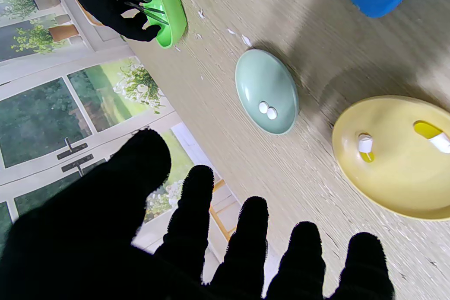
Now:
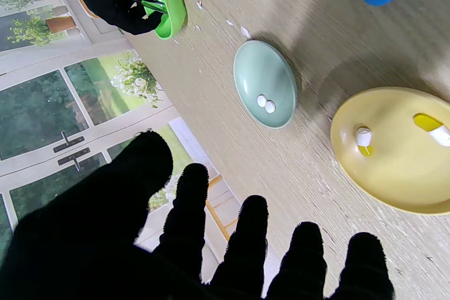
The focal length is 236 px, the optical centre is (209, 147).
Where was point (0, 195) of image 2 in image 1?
[4, 202]
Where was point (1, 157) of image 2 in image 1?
[6, 165]
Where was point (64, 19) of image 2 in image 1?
[66, 27]
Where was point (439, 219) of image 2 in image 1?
[441, 224]
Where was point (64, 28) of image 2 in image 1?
[67, 36]
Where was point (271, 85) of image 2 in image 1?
[273, 92]
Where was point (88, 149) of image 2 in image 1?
[91, 155]
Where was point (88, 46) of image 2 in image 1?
[90, 53]
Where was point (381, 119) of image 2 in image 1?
[382, 126]
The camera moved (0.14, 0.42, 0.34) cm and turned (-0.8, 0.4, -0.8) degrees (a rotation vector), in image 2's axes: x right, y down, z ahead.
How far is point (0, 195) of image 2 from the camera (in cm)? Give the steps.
Same point in image 1: (4, 202)
Lens distortion: small
With the camera's turn undone = (4, 202) rotated by (0.8, -0.4, 0.8) degrees = (1, 196)
Shift in x = 1 - 0 = 1 px, too small to triangulate
Estimated depth ≈ 56.4 cm
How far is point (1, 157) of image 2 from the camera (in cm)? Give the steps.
Same point in image 1: (6, 165)
Lens distortion: small
With the camera's turn undone = (6, 165) rotated by (0.8, -0.4, 0.8) degrees = (3, 159)
Shift in x = 3 - 1 = 2 px, too small to triangulate
Estimated depth ≈ 59.3 cm
